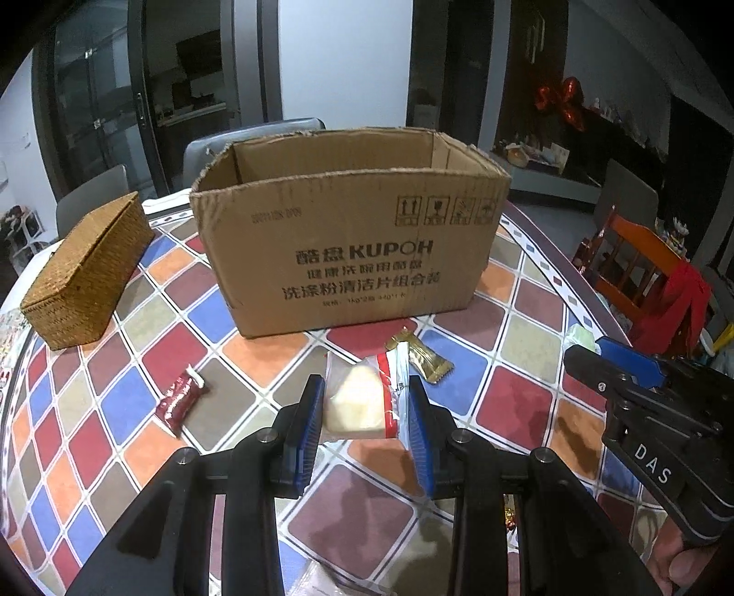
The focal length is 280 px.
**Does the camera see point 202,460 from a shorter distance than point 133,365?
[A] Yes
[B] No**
[A] Yes

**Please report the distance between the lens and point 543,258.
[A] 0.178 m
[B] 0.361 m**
[B] 0.361 m

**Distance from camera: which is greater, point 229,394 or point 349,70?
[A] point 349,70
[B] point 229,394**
[A] point 349,70

